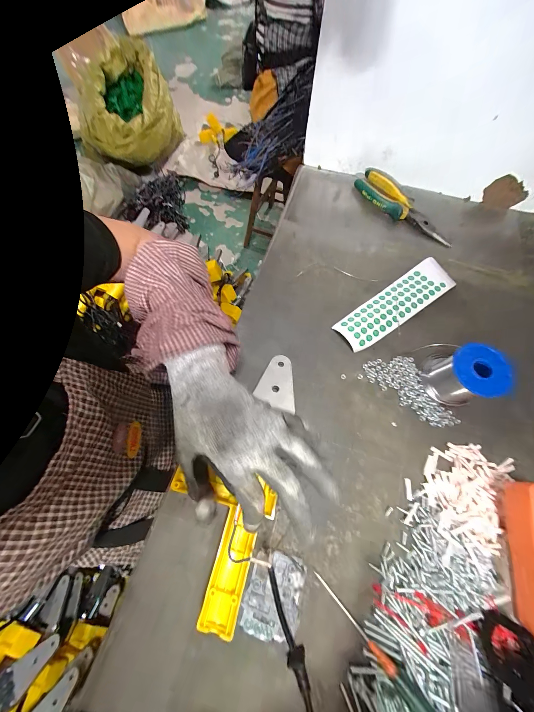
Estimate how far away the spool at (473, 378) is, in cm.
32.4
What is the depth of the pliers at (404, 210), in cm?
45.7
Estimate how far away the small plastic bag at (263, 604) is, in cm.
26.8
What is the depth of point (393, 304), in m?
0.385
